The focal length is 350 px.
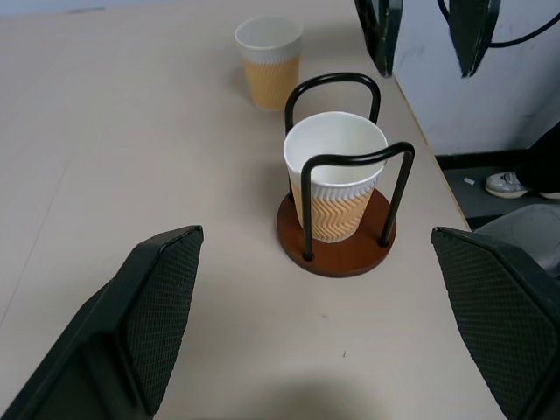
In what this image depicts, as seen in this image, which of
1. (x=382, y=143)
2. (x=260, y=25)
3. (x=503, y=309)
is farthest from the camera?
(x=260, y=25)

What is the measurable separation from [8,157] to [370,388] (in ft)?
1.484

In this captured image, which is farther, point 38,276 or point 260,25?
point 260,25

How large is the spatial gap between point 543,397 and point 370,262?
0.215 meters

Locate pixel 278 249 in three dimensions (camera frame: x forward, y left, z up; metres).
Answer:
(0.298, 0.001, -0.033)

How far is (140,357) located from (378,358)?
0.704ft

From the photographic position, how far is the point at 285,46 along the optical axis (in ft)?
1.136

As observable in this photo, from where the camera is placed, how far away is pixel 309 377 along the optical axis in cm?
23.7

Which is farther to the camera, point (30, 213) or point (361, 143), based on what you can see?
point (30, 213)

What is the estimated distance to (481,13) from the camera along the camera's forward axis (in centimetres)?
15.7

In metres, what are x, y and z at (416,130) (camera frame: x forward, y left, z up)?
(0.376, -0.149, 0.089)

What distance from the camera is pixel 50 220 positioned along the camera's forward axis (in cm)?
33.6

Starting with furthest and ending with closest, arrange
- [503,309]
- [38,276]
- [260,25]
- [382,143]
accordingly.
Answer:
[260,25] > [38,276] > [382,143] > [503,309]

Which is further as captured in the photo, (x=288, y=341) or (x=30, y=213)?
(x=30, y=213)

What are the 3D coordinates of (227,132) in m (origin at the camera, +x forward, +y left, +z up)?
(0.393, 0.059, 0.090)

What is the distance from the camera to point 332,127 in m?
0.260

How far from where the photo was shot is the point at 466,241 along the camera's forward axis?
86 millimetres

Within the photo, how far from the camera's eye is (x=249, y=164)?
35.9 centimetres

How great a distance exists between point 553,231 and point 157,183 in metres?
0.451

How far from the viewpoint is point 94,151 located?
392 mm

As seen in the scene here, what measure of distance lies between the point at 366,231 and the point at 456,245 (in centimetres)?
20.4

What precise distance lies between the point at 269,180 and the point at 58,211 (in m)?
0.215

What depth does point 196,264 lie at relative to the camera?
0.100 m
